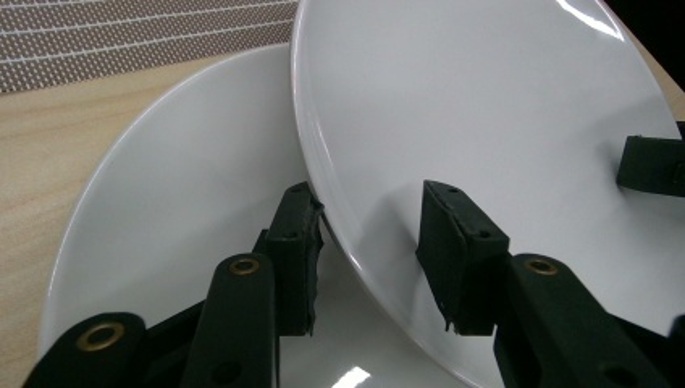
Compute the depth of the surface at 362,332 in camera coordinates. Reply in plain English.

About 12.8 centimetres.

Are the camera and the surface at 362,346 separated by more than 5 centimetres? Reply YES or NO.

YES

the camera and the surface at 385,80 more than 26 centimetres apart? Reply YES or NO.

NO

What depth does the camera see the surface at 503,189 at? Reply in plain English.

About 13.6 centimetres from the camera.

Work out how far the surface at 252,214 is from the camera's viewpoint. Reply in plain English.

Somewhere near 13.2 centimetres.

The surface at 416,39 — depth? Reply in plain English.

Roughly 13.3 centimetres from the viewpoint.

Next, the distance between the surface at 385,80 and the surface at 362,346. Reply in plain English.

It comes to 9.4 centimetres.

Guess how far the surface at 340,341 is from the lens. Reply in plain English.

About 12.4 centimetres.

